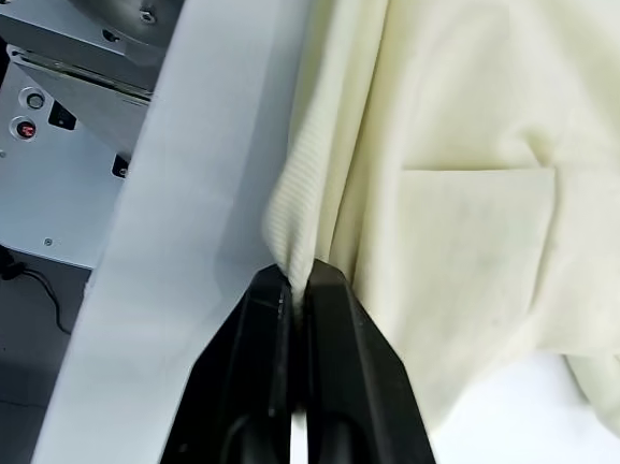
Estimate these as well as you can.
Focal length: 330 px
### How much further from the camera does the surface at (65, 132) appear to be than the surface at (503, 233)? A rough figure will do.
About 46 cm.

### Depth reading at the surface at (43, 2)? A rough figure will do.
About 20 cm.

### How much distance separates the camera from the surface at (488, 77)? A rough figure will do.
About 11 cm.

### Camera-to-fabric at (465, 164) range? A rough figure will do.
About 11 cm.

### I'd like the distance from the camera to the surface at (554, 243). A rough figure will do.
About 12 cm.

